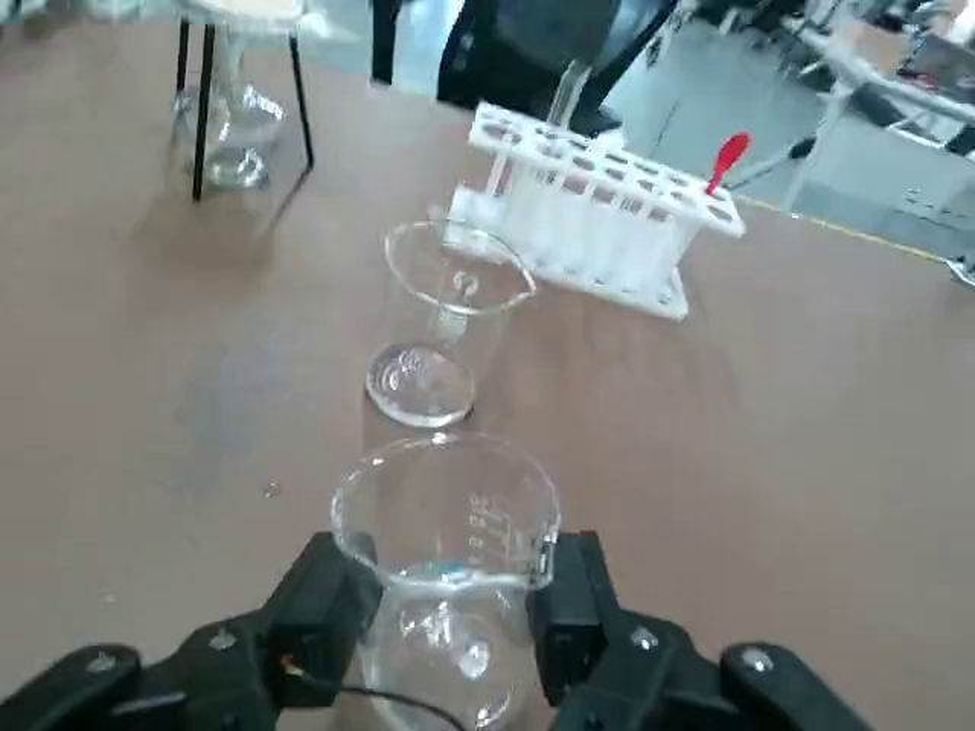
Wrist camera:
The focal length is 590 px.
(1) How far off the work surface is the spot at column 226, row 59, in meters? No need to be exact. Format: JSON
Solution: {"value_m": 0.09}
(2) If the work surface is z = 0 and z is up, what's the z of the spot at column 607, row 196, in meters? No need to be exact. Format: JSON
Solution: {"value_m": 0.08}
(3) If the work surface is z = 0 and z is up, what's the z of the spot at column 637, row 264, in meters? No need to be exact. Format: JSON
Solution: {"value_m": 0.03}
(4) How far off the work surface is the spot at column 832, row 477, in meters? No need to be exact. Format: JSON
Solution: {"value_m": 0.00}
